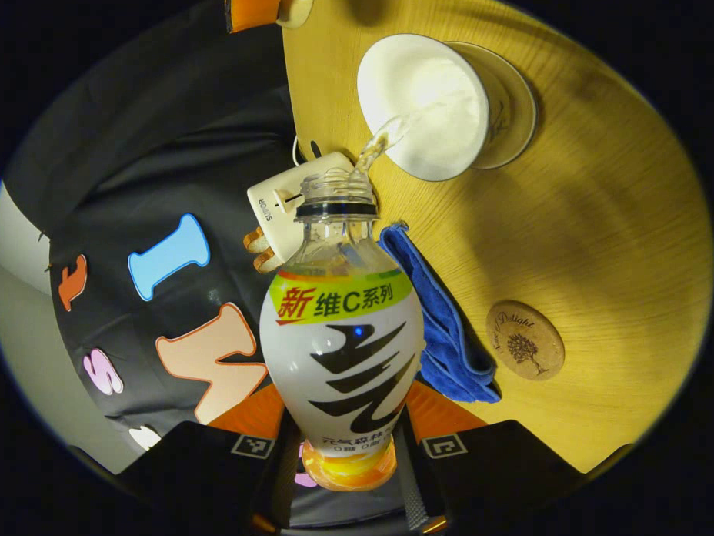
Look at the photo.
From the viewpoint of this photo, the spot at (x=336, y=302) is 7.0 cm away.
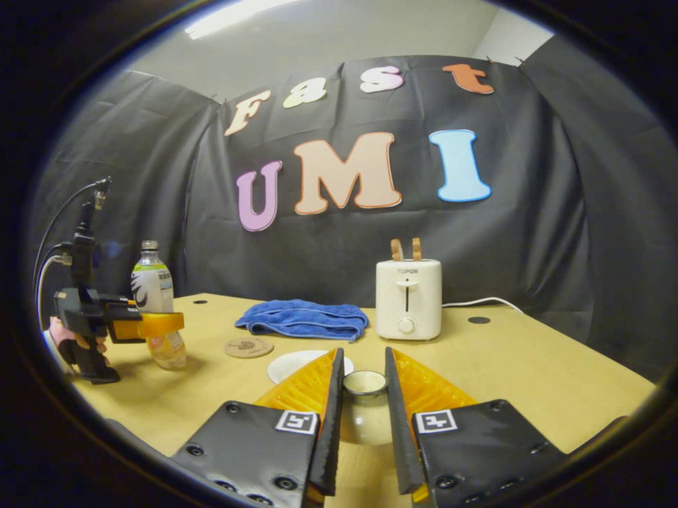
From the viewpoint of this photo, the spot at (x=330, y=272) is 82.3 cm away.
